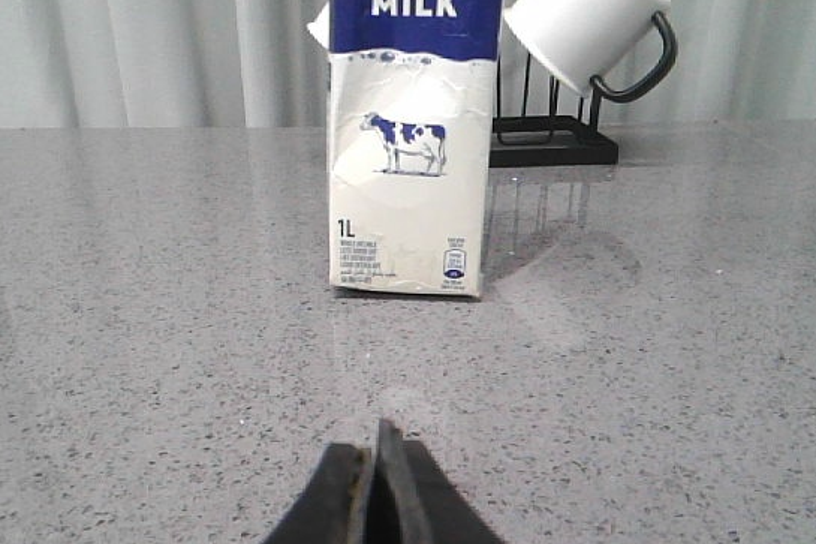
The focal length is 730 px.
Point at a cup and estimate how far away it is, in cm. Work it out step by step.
Location: (578, 35)
Endpoints: (527, 47), (676, 47)
Apparent size = 676 - 527 = 149 px
Physical size ~ 10.1 cm
Depth = focal length * physical size / apparent size = 730 * 10.1 / 149 = 49.5 cm
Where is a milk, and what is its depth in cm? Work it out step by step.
Location: (412, 57)
Endpoints: (329, 141), (489, 145)
Apparent size = sqrt((489 - 329)**2 + (145 - 141)**2) = 160 px
Physical size ~ 7.2 cm
Depth = focal length * physical size / apparent size = 730 * 7.2 / 160 = 32.9 cm
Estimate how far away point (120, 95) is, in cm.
73.8
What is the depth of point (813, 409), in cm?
26.8
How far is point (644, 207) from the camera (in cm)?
49.0
